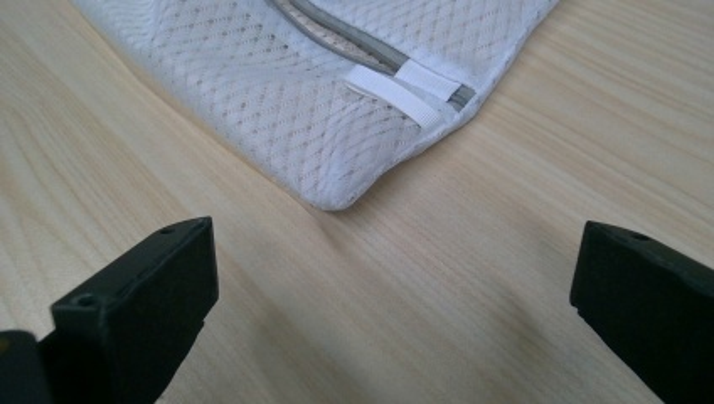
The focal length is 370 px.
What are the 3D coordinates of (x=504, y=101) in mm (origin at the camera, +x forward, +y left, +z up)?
(147, -59, 40)

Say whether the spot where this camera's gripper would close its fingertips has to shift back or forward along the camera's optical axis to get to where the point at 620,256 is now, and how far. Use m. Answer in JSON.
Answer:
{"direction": "back", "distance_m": 0.041}

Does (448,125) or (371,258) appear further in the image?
(448,125)

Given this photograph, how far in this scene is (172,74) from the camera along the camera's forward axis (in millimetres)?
145

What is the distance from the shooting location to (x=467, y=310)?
105 mm

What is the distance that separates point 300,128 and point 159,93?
64 millimetres

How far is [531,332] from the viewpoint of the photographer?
103mm

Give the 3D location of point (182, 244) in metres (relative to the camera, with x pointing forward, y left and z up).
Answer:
(0.071, 0.034, -0.008)

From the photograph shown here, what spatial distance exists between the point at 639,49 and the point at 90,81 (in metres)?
0.238

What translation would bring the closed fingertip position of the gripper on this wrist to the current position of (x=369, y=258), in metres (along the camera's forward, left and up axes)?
(0.001, 0.005, -0.011)

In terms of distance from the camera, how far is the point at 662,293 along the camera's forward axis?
0.064 metres

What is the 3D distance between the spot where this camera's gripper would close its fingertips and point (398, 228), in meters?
0.008

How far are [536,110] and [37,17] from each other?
0.230m

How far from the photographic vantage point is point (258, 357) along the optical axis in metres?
0.100

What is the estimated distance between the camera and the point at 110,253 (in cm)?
11.6

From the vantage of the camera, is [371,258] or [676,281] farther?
[371,258]

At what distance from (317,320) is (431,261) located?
39mm

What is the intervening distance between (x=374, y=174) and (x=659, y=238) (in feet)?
0.313

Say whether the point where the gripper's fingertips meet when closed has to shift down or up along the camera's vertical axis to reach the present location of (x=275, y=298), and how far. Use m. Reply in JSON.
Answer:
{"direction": "down", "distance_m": 0.022}

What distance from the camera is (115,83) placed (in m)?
0.152

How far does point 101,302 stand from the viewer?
2.07 inches

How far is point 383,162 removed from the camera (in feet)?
0.406

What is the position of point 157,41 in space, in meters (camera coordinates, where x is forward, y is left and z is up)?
(0.157, 0.086, 0.070)

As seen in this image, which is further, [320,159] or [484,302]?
[320,159]

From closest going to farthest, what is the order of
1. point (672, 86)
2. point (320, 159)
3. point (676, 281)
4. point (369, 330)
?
point (676, 281) → point (369, 330) → point (320, 159) → point (672, 86)

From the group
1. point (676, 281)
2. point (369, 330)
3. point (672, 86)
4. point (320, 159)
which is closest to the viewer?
point (676, 281)

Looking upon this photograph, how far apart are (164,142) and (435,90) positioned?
0.105m
